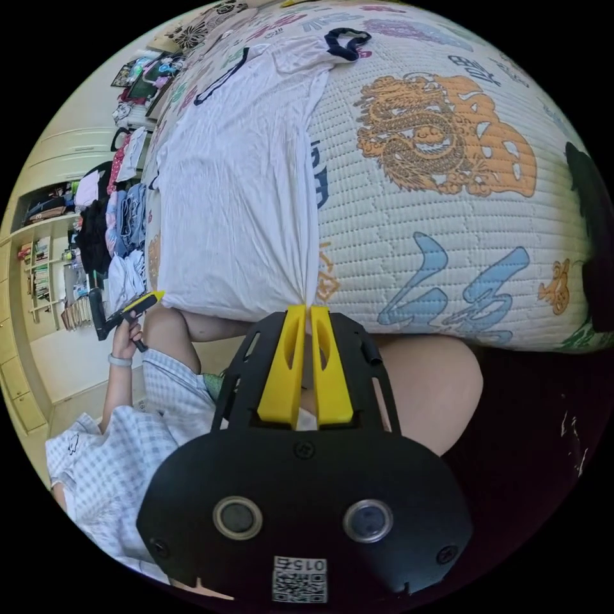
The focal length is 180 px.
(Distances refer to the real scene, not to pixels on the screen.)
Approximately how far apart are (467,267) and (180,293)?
1.523ft

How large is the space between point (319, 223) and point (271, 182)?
0.080 m

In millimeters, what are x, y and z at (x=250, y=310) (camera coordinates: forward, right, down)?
(240, -80, -3)

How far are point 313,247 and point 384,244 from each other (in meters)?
0.060

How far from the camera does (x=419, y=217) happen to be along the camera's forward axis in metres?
0.107

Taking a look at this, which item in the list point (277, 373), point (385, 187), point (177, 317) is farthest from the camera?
point (177, 317)

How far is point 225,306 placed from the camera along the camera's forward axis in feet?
0.899

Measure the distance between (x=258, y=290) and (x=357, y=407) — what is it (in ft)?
0.593

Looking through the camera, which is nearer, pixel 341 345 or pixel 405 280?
pixel 341 345

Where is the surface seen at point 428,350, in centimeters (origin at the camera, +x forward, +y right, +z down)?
(13.1, 10.2, 3.2)

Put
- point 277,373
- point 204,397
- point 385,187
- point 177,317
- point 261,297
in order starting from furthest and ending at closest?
point 177,317, point 204,397, point 261,297, point 385,187, point 277,373

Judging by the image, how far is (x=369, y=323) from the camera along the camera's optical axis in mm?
163

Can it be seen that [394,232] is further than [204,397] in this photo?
No

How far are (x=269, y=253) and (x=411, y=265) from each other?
0.138 meters

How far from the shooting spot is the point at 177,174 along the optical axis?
26.2cm

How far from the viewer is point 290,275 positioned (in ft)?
0.567

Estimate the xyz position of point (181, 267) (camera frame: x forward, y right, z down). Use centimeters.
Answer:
(30.0, -25.5, -9.1)

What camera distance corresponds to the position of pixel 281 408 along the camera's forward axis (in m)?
0.061

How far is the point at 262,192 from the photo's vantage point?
170mm

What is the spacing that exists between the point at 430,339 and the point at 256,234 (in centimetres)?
20.7

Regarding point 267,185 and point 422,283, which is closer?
point 422,283

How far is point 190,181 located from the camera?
23.8cm

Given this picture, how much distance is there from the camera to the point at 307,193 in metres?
0.145
